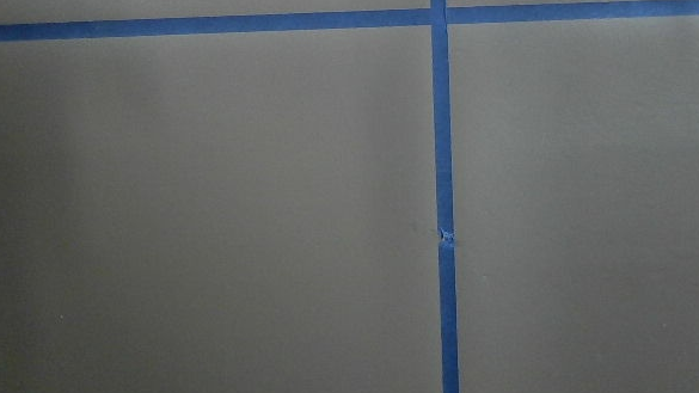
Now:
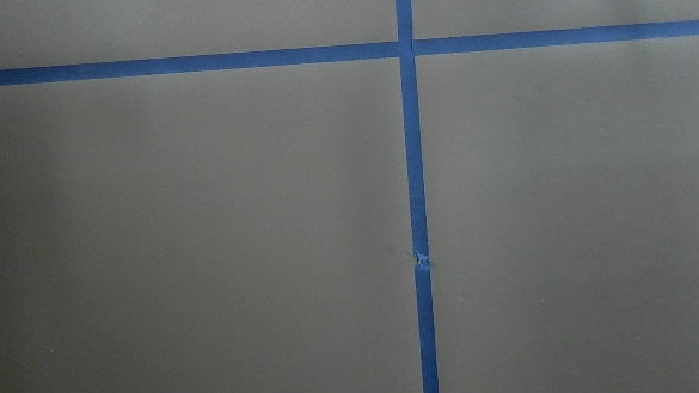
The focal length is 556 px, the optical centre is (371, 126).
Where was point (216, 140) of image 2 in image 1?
[236, 106]
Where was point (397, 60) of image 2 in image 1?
[428, 28]
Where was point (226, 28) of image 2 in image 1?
out of view
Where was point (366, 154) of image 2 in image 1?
[392, 126]
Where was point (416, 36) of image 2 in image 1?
[449, 3]
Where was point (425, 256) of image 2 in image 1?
[450, 233]
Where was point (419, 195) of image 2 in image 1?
[446, 170]
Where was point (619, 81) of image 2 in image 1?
[660, 59]
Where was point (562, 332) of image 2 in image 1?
[587, 317]
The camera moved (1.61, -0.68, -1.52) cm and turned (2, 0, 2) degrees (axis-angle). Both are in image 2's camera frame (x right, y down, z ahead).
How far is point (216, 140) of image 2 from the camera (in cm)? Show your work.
In image 1: (236, 106)
Lens distortion: small
Without the rotation = (236, 106) rotated by (-2, 0, -2) degrees = (236, 130)
Parallax in x = 236 − 216 = 20 px
Pixels from centre = 236 − 371 = -135 px
Depth = (focal length × move right − pixels from centre × move ahead) ÷ parallax = (556 × 1.61 − (-135) × (-1.52)) ÷ 20 = (895.16 − 205.2) ÷ 20 = 689.96 ÷ 20 = 34.5 cm
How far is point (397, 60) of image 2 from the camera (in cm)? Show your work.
In image 1: (428, 28)
Lens distortion: small
Without the rotation = (428, 28) rotated by (-2, 0, -2) degrees = (425, 46)
Parallax in x = 425 − 397 = 28 px
Pixels from centre = 425 − 371 = 54 px
Depth = (focal length × move right − pixels from centre × move ahead) ÷ parallax = (556 × 1.61 − 54 × (-1.52)) ÷ 28 = (895.16 − (-82.08)) ÷ 28 = 977.24 ÷ 28 = 34.9 cm
